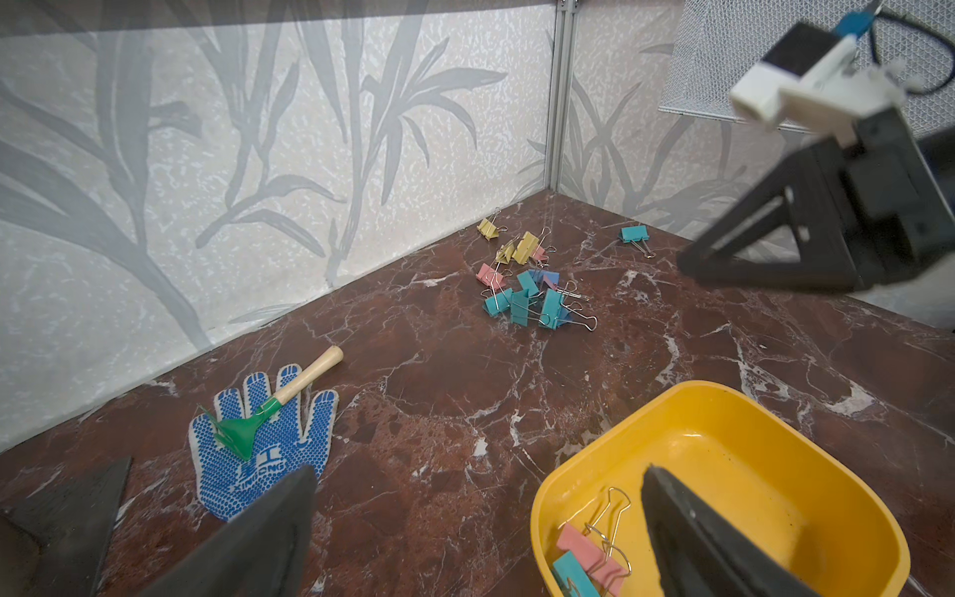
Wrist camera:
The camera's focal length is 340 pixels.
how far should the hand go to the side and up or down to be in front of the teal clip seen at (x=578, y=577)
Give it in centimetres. 7.8 cm to the right, 20.2 cm down
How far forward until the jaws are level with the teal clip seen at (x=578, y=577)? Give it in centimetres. 7.3 cm
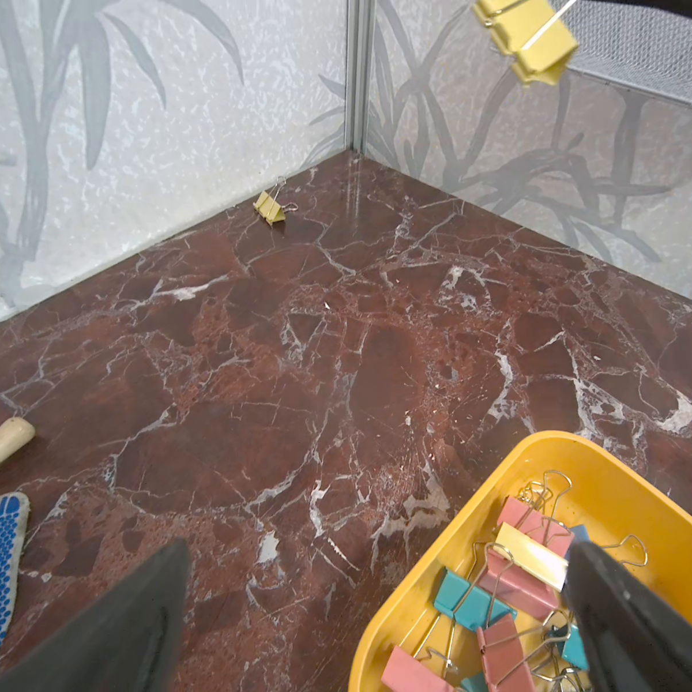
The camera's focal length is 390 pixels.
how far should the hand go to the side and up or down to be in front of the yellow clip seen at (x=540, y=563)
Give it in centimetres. 11.8 cm to the right, 16.7 cm down
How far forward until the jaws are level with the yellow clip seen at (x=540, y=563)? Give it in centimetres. 11.7 cm
